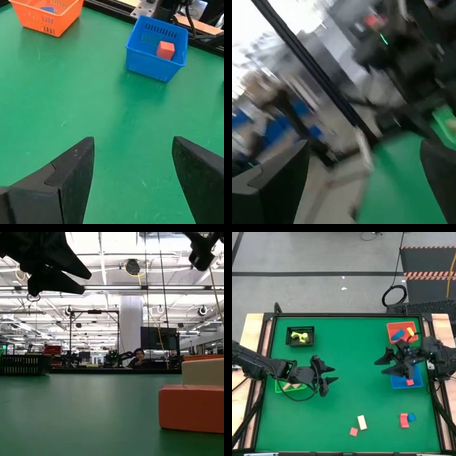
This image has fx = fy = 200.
Between the spot at pixel <170, 162> and the red block seen at <165, 49>, the distance is two hundred forty-nine millimetres.
Between the spot at pixel <188, 25> and the spot at pixel <91, 147>, the distance is five hundred fifty-six millimetres.
Between the spot at pixel <101, 57> and the spot at pixel <93, 204>, the distance is two hundred ninety-one millimetres.
Between the spot at pixel <112, 27> and the spot at pixel <48, 28>, the distance is one hundred sixty-five millimetres.
Depth comparison of the spot at pixel <112, 27> and the red block seen at <165, 49>: the farther is the spot at pixel <112, 27>.
